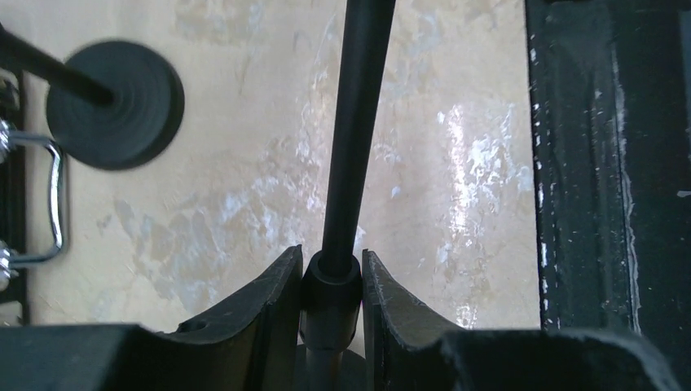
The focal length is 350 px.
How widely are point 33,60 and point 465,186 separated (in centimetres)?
30.0

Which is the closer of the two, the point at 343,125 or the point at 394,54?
the point at 343,125

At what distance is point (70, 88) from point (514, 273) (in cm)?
34.9

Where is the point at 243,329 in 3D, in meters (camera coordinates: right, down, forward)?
(-0.021, 0.026, 0.068)

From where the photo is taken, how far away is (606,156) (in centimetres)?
26.8

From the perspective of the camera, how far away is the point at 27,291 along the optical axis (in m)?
0.280

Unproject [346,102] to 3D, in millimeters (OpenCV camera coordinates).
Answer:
(-1, -26, 96)

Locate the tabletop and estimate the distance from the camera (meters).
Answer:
(481, 139), 0.278 meters

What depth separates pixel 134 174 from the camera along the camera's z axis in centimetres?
28.7

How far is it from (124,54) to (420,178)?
0.262 meters

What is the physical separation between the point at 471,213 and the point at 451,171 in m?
0.037

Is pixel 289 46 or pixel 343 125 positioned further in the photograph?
pixel 289 46

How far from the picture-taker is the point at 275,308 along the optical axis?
0.085m

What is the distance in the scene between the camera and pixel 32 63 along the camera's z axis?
212 mm

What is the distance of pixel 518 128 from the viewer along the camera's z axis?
0.278 m

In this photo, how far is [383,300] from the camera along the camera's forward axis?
0.090 meters

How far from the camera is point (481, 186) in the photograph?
0.274 metres

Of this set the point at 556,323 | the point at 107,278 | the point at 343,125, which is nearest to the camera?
the point at 343,125
